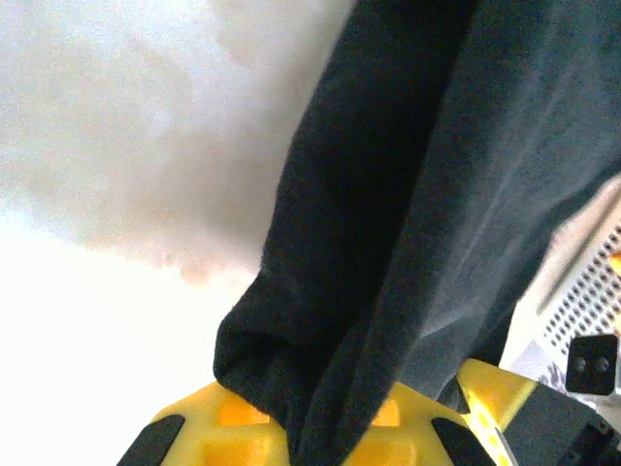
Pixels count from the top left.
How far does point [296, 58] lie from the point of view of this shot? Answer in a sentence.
It's 9.1 cm away.

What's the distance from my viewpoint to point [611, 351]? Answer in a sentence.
The camera is 24.2 cm from point [611, 351].

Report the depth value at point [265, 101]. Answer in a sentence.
It's roughly 9.2 cm from the lens.

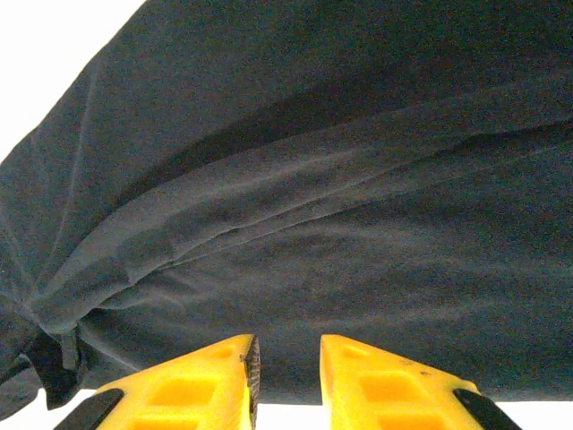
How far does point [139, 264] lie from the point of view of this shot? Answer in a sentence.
It's 22.2 cm away.

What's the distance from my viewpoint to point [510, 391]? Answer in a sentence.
The camera is 14.8 cm from point [510, 391].

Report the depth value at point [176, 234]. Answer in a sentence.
It's roughly 20.1 cm from the lens.

